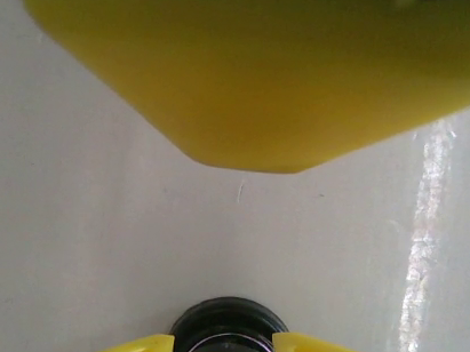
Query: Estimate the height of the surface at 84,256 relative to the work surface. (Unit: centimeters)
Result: Its height is 0.0 cm.
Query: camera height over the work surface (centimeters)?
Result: The camera is at 12.5 cm.
